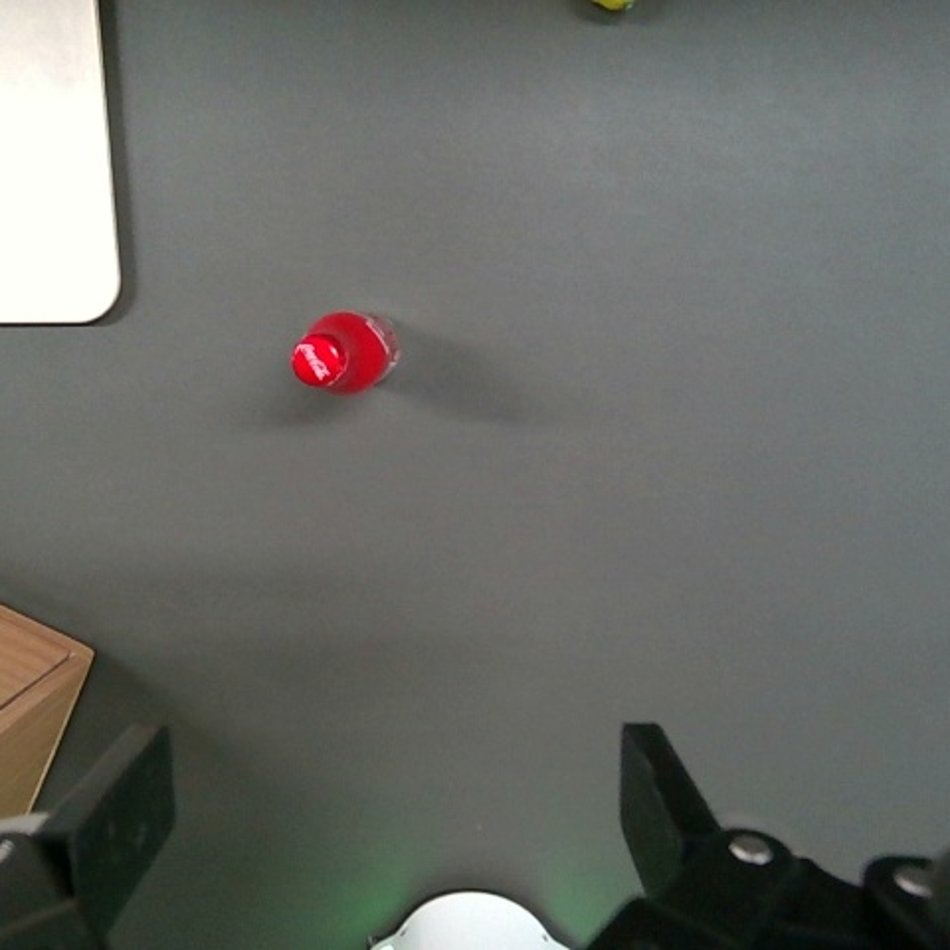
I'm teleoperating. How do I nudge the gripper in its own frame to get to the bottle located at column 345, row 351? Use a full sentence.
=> Getting the fingertips onto the bottle located at column 345, row 351 requires moving 1.7 inches to the left, 3.4 inches up and 11.1 inches forward.
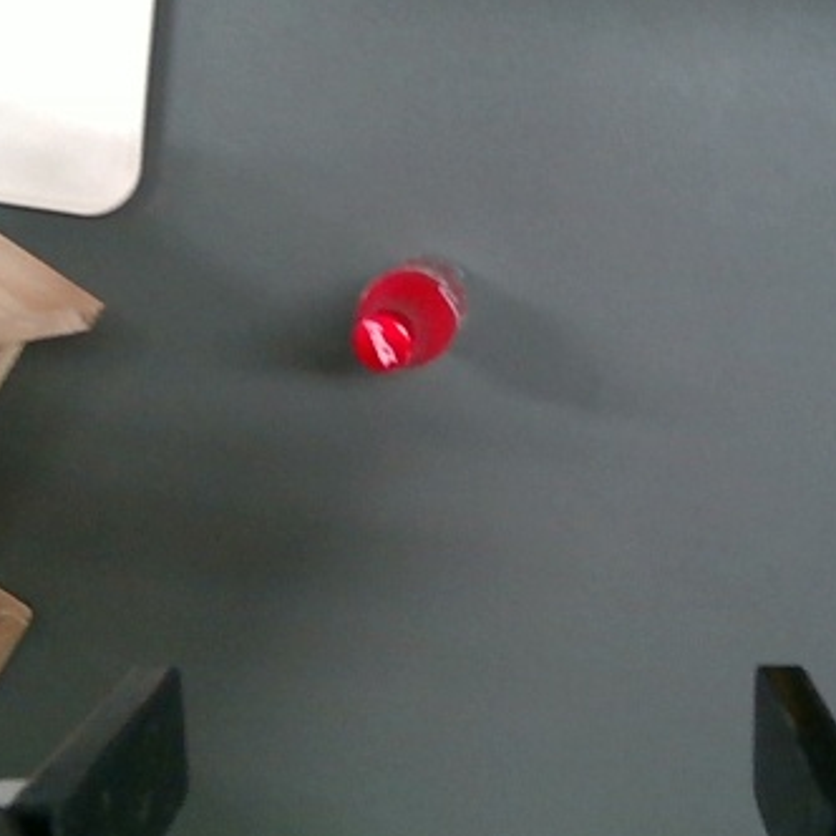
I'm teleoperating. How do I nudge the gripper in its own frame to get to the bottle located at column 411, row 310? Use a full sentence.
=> Getting the fingertips onto the bottle located at column 411, row 310 requires moving 1.8 inches to the left, 1.2 inches up and 12.8 inches forward.
